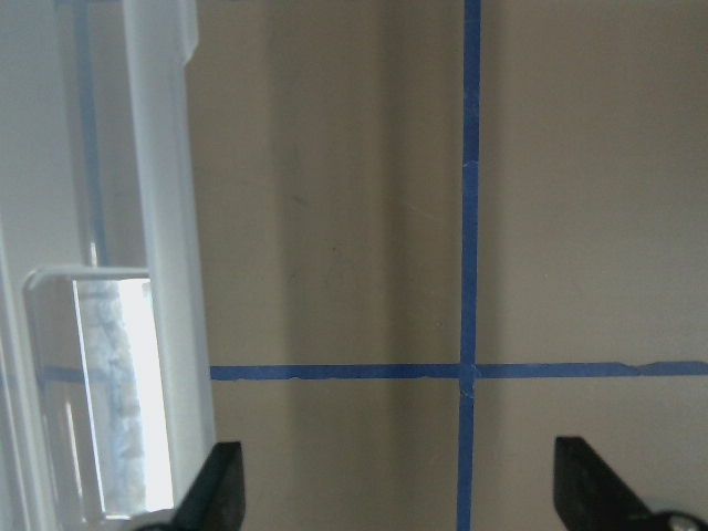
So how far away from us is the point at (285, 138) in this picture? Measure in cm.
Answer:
about 32.3 cm
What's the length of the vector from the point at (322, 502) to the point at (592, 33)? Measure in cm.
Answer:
about 35.4 cm
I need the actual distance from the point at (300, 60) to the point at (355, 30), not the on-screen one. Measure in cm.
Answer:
about 3.8 cm
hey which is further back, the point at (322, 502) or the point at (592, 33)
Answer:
the point at (322, 502)
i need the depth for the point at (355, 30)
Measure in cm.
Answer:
about 31.2 cm
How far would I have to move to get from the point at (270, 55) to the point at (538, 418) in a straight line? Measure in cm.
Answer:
about 29.5 cm
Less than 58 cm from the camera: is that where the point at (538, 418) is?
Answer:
yes
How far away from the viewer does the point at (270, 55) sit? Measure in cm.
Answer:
about 31.5 cm
